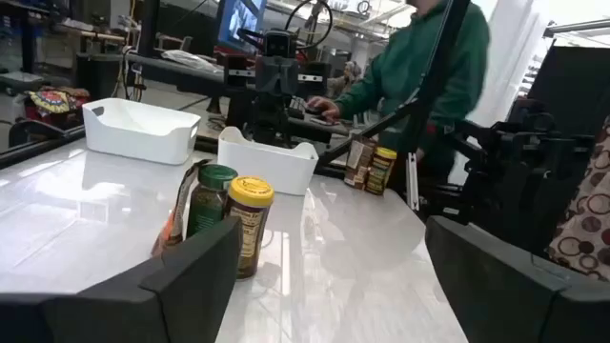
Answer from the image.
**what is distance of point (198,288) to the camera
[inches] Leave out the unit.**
2.9

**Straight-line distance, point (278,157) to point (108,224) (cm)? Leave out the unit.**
29.4

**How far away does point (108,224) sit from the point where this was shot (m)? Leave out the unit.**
0.381

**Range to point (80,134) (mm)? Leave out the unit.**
613

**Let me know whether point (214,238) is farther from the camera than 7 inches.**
no

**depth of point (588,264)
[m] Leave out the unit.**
2.390

